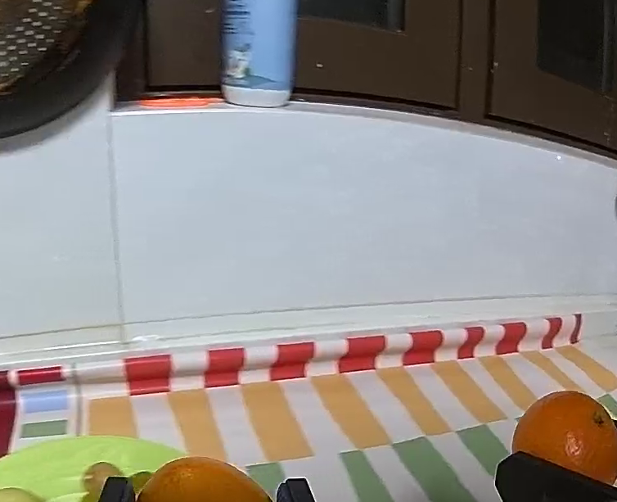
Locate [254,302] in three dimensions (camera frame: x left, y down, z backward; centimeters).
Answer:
(4.9, 4.7, -45.6)

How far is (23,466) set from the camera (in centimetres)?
28.7

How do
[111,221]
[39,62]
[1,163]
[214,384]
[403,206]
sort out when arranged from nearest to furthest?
[39,62] → [1,163] → [111,221] → [214,384] → [403,206]

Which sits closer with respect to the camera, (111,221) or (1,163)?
(1,163)

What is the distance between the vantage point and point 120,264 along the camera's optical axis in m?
0.398

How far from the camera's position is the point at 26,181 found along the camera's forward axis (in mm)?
346

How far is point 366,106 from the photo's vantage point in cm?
50.0

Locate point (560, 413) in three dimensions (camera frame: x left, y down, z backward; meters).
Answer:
(-0.085, 0.047, -0.144)

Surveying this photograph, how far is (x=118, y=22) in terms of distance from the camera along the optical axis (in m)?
0.319

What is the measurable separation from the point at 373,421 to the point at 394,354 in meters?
0.099

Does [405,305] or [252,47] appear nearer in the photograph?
[252,47]

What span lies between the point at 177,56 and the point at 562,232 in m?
0.478

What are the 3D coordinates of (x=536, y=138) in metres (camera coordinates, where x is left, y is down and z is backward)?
(-0.285, -0.150, -0.574)

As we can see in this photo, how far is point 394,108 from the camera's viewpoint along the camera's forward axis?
1.688 feet

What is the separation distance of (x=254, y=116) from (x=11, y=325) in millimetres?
272

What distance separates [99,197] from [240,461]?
0.234 metres

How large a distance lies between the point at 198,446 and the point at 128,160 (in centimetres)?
23.2

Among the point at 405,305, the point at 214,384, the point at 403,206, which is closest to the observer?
the point at 214,384

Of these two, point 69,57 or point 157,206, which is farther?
point 157,206

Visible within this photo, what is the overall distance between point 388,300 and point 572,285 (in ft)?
0.984

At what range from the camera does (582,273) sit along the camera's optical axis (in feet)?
2.032

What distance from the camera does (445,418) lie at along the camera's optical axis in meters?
0.433

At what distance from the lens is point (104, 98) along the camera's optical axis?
0.351 meters
